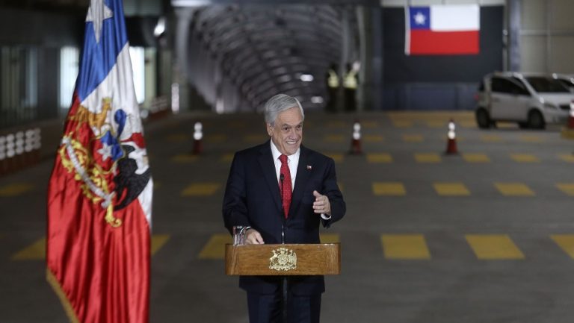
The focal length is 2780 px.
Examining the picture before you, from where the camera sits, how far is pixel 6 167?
2141 inches

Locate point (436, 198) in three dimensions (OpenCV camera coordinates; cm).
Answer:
(239, 60, 4446)

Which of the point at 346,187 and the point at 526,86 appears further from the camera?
the point at 526,86

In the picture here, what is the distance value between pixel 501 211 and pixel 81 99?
23.1m

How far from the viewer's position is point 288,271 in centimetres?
1478

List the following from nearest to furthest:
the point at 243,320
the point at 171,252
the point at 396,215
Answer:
the point at 243,320 < the point at 171,252 < the point at 396,215

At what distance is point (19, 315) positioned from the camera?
24975 millimetres

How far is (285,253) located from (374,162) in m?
43.9

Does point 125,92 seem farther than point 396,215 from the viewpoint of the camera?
No

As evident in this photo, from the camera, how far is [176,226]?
1501 inches

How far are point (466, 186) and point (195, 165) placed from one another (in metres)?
10.4

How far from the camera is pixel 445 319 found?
24308 mm

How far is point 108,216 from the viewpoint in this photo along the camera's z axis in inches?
712

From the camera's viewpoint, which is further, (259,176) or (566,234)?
(566,234)

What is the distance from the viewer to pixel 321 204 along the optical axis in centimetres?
1495

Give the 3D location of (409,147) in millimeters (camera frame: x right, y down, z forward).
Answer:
(2960, -342, 67025)

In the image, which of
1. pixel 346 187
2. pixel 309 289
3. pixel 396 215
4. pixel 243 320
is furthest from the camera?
pixel 346 187

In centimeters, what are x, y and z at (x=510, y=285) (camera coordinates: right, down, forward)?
(226, 125, 2805)

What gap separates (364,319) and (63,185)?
701 cm

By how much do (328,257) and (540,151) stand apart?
49.5m

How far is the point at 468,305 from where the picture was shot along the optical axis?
84.3ft

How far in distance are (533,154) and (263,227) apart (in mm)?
47262

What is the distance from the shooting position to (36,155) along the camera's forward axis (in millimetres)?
58351
